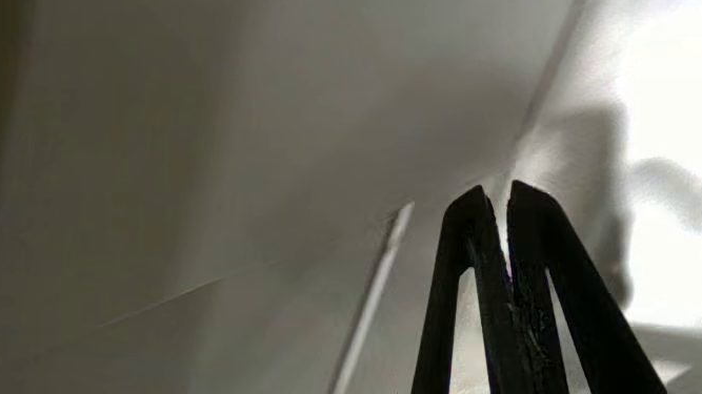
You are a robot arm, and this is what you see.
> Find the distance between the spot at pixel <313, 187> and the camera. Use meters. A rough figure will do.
~0.36 meters
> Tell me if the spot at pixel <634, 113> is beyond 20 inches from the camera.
Yes
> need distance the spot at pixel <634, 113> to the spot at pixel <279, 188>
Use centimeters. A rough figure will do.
~67 centimeters
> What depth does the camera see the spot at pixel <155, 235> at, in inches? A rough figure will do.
~10 inches
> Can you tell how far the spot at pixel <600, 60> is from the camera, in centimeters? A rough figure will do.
~87 centimeters
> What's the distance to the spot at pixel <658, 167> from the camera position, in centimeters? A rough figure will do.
~85 centimeters
